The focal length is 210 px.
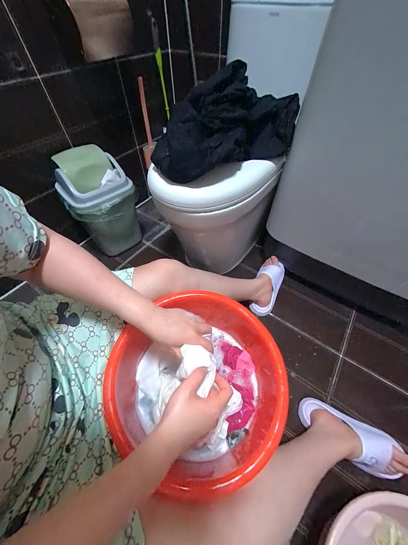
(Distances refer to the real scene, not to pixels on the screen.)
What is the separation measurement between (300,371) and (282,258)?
0.410 m

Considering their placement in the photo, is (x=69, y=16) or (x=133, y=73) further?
(x=133, y=73)

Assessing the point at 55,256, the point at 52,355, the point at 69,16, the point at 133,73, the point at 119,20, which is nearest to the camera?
the point at 55,256

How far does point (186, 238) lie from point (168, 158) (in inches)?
9.16

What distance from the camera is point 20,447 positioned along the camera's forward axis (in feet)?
0.936

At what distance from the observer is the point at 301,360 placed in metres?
0.702

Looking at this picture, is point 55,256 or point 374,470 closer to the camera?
point 55,256

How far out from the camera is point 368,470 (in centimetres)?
52.7

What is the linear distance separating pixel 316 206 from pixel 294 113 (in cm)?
27.5

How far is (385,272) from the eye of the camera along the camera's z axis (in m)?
0.624

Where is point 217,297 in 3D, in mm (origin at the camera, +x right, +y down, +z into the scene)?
(32, 62, 503)

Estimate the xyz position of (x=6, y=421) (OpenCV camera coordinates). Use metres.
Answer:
(-0.245, 0.184, 0.257)

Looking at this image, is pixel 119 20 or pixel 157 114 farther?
pixel 157 114

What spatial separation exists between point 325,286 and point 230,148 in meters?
0.632

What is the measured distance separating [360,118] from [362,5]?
22.3 centimetres

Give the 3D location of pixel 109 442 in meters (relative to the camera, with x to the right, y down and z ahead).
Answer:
(-0.157, 0.281, 0.343)

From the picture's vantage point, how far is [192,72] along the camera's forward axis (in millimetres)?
1147

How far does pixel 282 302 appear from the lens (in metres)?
0.880

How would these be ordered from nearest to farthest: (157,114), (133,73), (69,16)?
(69,16) → (133,73) → (157,114)

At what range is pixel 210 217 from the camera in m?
0.556

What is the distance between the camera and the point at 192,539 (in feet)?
0.895

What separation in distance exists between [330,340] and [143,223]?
102.1 cm

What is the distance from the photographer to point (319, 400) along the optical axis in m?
0.631
